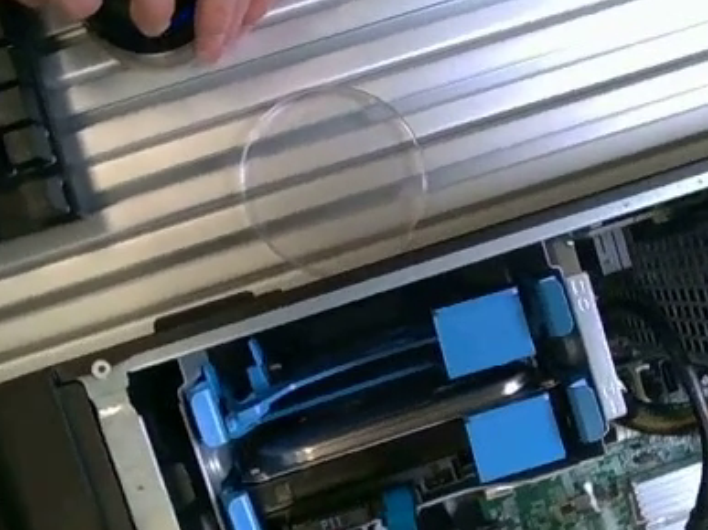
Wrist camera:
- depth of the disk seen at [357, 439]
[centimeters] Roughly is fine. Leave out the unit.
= 21
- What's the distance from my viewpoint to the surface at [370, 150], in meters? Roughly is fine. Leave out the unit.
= 0.37
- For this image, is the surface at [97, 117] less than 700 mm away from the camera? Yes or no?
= yes
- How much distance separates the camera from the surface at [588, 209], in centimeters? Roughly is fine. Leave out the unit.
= 20
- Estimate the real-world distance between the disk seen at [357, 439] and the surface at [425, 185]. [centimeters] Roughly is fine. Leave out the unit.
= 19
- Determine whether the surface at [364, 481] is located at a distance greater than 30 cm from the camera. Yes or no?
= no
